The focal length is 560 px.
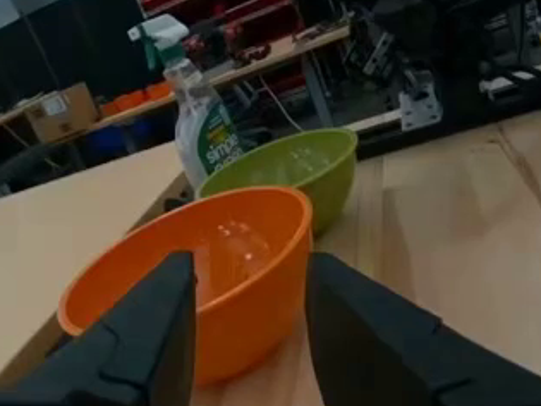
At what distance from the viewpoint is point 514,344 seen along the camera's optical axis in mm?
372

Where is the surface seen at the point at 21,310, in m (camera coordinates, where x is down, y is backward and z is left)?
(0.125, -0.622, 0.289)

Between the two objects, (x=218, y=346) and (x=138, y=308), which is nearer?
(x=138, y=308)

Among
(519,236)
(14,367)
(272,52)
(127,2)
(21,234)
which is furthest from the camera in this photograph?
(127,2)

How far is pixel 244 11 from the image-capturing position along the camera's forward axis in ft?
12.910

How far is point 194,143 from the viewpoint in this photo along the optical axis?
0.712 metres

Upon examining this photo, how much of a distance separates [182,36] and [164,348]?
69.5cm

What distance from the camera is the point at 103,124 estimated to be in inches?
126.69

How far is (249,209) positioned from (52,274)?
1.079 ft

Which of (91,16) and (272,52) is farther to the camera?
(91,16)

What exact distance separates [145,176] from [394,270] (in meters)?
0.614

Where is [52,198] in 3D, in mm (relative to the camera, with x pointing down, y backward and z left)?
(-9, -1140, 463)

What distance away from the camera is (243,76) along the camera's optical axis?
288.9cm

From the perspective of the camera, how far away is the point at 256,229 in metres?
0.521

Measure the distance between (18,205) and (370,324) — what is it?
126.5cm

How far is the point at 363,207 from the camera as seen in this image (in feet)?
2.104

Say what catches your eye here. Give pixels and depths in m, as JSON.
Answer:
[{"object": "orange bowl", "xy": [244, 298], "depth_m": 0.368}]

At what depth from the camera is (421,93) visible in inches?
33.12
